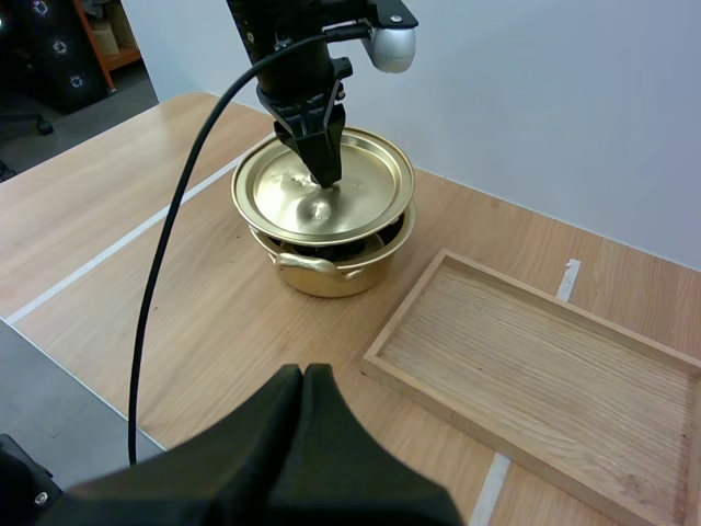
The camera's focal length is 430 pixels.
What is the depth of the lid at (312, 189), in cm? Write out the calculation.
Physical size: about 16.7 cm
Edges: (234, 200), (413, 176)
Apparent size = sqrt((413 - 234)^2 + (200 - 176)^2) = 181 px
Depth = focal length * physical size / apparent size = 430 * 16.7 / 181 = 39.7 cm
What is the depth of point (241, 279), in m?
0.45
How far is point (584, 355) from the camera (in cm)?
38.2
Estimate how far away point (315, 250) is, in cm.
37.1
